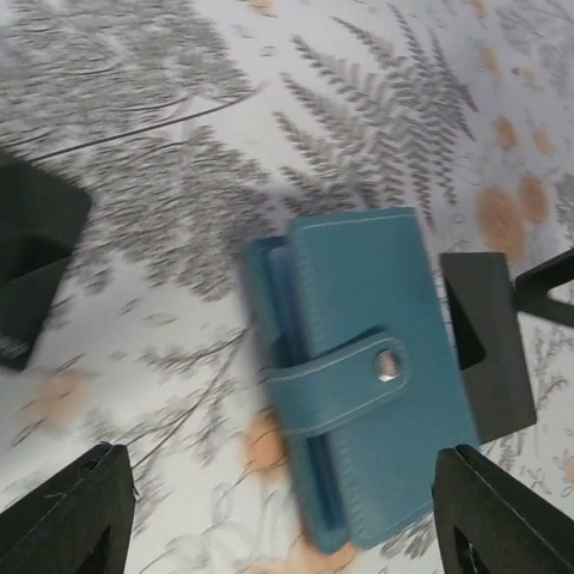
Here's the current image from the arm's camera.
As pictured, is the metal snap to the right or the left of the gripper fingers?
right
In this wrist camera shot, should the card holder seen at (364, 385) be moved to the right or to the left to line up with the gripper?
left
